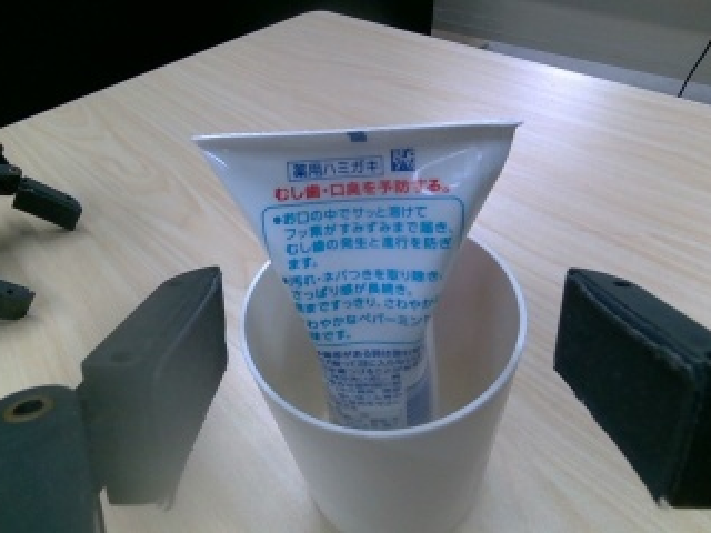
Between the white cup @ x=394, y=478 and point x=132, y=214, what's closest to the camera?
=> the white cup @ x=394, y=478
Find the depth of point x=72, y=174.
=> The depth is 39.2 centimetres.
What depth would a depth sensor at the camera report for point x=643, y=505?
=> Point x=643, y=505 sits about 17.8 centimetres away.
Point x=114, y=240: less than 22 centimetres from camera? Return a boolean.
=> False
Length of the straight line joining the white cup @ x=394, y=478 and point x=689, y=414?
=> Straight line: 7.3 centimetres.
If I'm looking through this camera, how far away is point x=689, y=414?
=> I'd say 6.8 centimetres.
